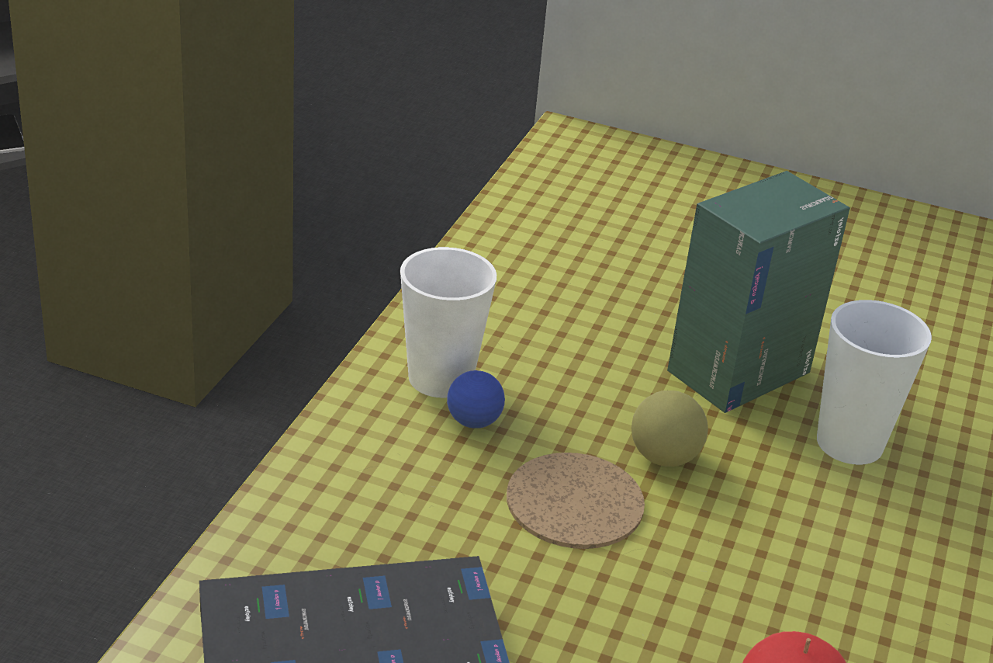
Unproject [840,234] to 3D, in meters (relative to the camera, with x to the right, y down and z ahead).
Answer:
(0.259, -0.073, 1.165)

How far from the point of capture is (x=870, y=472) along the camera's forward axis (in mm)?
1146

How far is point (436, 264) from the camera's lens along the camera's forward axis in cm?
117.5

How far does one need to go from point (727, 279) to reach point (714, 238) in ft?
0.103

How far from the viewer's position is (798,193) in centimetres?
116.5

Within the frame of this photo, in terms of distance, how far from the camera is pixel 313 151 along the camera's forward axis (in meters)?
3.126

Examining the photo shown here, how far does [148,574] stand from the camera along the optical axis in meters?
2.121

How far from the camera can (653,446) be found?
110.4 cm

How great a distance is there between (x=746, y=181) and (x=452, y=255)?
0.434 meters

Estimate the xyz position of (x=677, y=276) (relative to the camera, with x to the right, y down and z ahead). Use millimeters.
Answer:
(158, -48, 1346)

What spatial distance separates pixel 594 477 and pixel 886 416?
0.713 feet

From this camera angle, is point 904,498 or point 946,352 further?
point 946,352

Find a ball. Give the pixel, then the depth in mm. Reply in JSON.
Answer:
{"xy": [475, 399], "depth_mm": 1124}

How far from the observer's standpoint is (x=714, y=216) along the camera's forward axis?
1.131 metres

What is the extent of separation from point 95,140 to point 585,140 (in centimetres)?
94.3

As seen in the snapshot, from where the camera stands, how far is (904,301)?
134.3 centimetres

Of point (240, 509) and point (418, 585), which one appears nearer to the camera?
point (418, 585)
